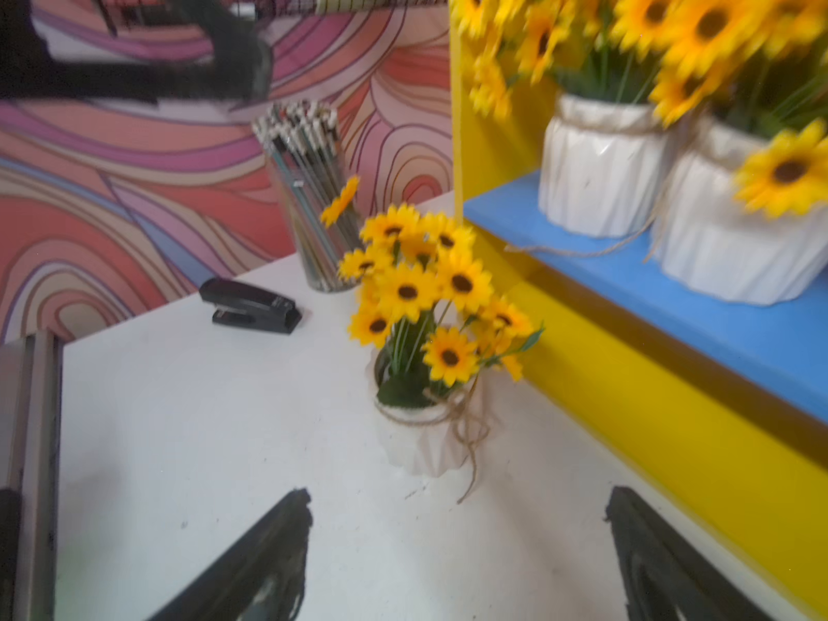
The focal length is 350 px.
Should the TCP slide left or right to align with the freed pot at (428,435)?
Left

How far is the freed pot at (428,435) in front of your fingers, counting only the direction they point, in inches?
About 5.0 inches

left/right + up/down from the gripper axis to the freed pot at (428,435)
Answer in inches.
1.1 inches left, 4.0 inches down

